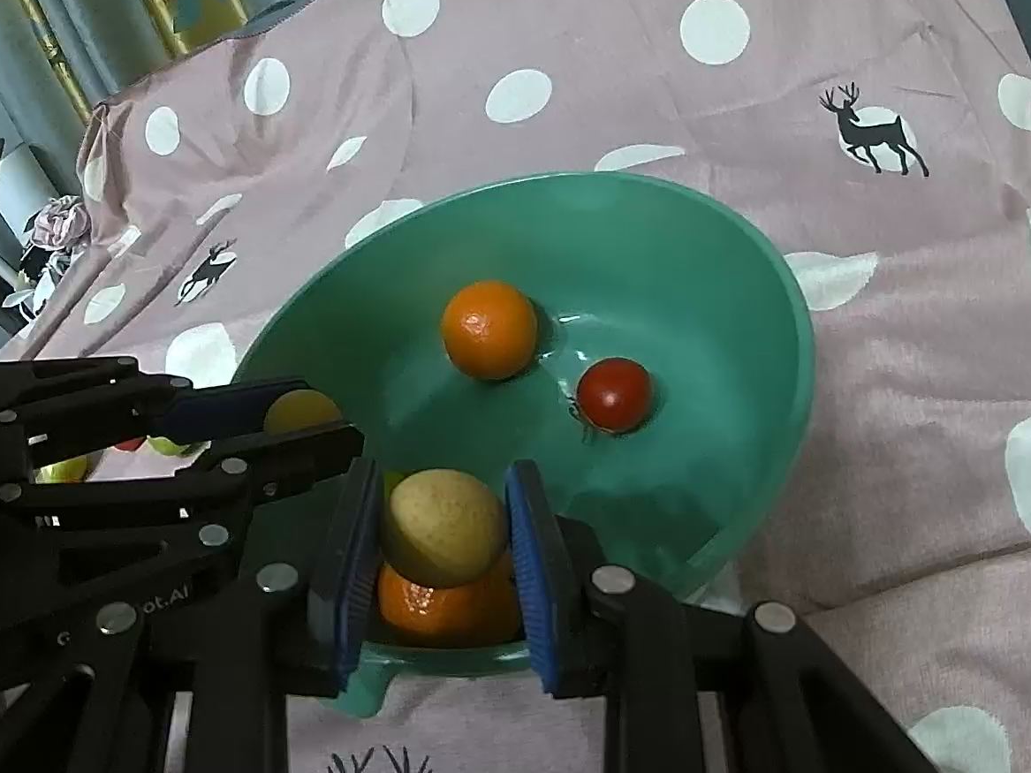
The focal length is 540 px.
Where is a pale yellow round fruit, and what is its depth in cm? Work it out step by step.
Position in the image: (443, 526)
Endpoints: (383, 528), (506, 528)
Span in the image = 506 − 383 = 123 px
True span ≈ 2.5 cm
Distance = focal length × true span / span in the image = 540 × 2.5 / 123 = 11.0 cm
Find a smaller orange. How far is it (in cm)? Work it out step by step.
Position in the image: (488, 322)
Endpoints: (488, 280), (488, 380)
Span in the image = 380 − 280 = 100 px
True span ≈ 4.5 cm
Distance = focal length × true span / span in the image = 540 × 4.5 / 100 = 24.3 cm
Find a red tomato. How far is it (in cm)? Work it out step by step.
Position in the image: (615, 390)
Endpoints: (613, 358), (613, 433)
Span in the image = 433 − 358 = 75 px
True span ≈ 3.0 cm
Distance = focal length × true span / span in the image = 540 × 3.0 / 75 = 21.6 cm
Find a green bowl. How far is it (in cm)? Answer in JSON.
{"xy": [645, 270], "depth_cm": 22.3}
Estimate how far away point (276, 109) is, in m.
0.599
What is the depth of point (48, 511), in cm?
9.5
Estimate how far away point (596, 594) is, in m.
0.074
